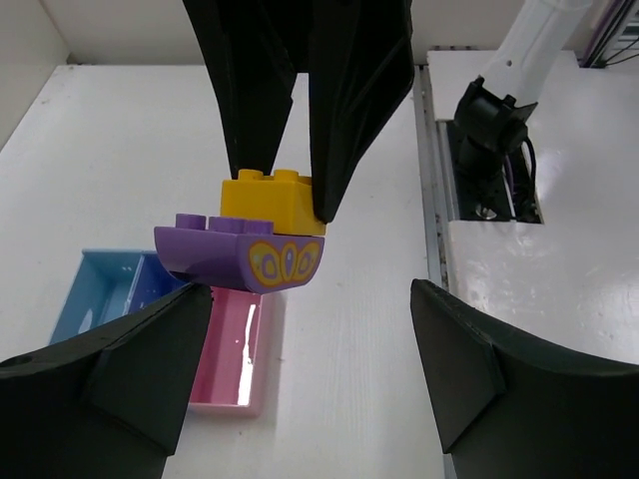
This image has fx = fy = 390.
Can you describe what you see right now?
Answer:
Black gripper fingers hold a yellow toy block joined to a purple curved one above a white table, with blue and pink trays to the left and part of a white robot arm at the upper right.
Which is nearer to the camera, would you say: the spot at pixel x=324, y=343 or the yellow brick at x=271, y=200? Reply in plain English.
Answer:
From the camera's viewpoint, the closer of the spot at pixel x=324, y=343 and the yellow brick at x=271, y=200 is the yellow brick at x=271, y=200.
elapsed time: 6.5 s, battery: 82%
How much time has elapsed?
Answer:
6.5 seconds have elapsed.
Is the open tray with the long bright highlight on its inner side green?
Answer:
No, it's pink.
